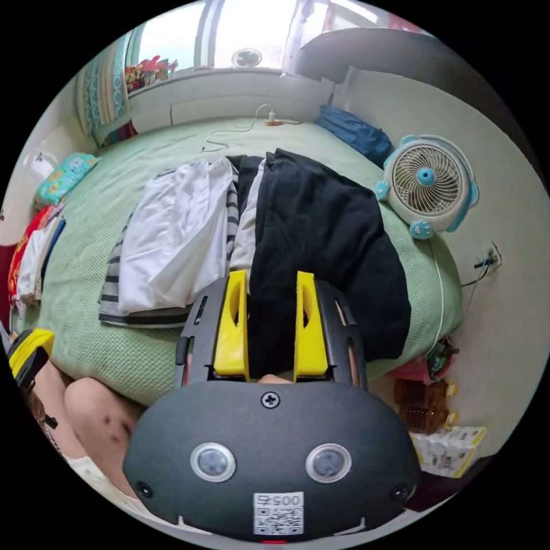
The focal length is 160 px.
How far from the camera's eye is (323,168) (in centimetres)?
27.3

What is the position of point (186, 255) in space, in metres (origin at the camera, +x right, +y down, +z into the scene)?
(-0.102, -0.025, 0.164)

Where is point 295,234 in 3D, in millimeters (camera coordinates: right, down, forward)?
(24, -56, 200)

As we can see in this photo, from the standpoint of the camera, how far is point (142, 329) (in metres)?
0.176

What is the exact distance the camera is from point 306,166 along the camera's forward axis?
255 millimetres

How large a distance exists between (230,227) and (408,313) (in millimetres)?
305

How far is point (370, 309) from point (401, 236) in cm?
27.0

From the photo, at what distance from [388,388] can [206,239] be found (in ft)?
3.235

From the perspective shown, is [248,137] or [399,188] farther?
[248,137]

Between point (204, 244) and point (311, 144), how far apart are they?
72.9cm

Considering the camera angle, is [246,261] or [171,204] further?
[171,204]

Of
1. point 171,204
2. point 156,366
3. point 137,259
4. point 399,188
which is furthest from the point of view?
point 399,188

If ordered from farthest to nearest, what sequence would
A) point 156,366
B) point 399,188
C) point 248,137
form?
point 248,137 > point 399,188 > point 156,366

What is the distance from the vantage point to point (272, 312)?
0.171m

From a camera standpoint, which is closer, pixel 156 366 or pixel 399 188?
pixel 156 366

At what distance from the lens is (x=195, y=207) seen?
0.206 m

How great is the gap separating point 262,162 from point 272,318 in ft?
0.941

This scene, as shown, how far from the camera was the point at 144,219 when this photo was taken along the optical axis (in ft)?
0.691

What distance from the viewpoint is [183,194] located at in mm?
222

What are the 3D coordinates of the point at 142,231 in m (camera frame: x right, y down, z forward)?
(-0.222, -0.077, 0.204)

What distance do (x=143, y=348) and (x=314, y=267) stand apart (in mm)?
261

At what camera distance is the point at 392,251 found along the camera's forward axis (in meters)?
0.241

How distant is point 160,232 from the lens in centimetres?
20.3
